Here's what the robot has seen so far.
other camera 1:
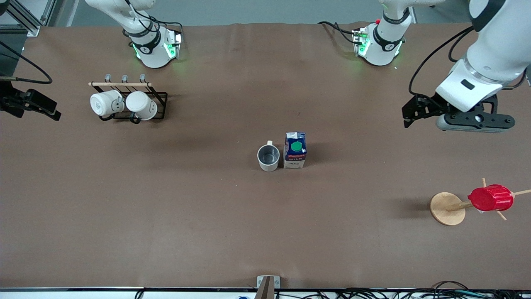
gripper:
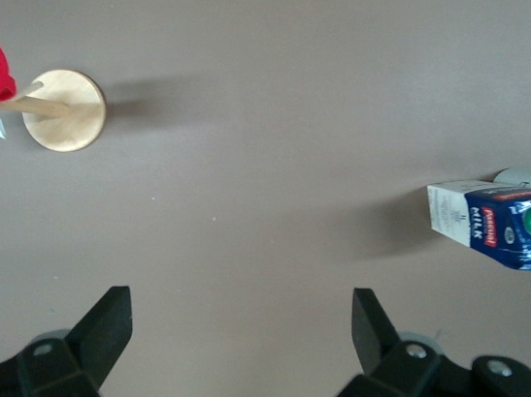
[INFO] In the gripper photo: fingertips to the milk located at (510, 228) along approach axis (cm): 23.5
